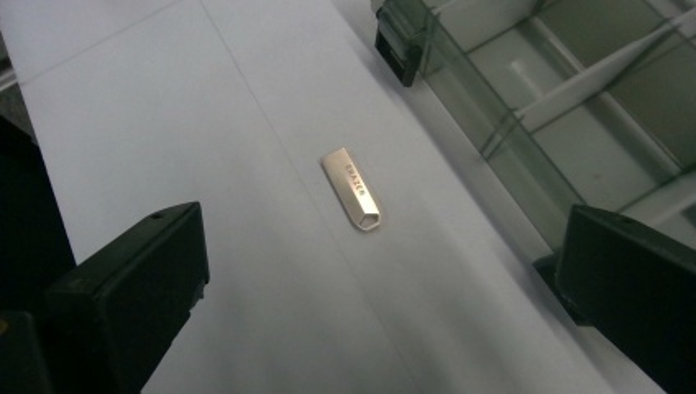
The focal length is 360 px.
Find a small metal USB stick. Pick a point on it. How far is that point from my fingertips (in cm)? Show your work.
Where the fingertips would meet: pixel (375, 224), depth ~ 11.2 cm
Small metal USB stick: pixel (353, 189), depth ~ 15.5 cm
Forward = object depth - fingertip depth = 15.5 - 11.2 = 4.3 cm
Right of the fingertips ~ -0.6 cm
Down from the fingertips ~ -1.2 cm
Distance = sqrt(forward**2 + right**2 + down**2) = sqrt(4.3**2 + (-0.6)**2 + (-1.2)**2) = 4.5 cm
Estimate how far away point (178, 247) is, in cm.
7.8
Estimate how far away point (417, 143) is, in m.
0.159
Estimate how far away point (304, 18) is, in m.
0.182
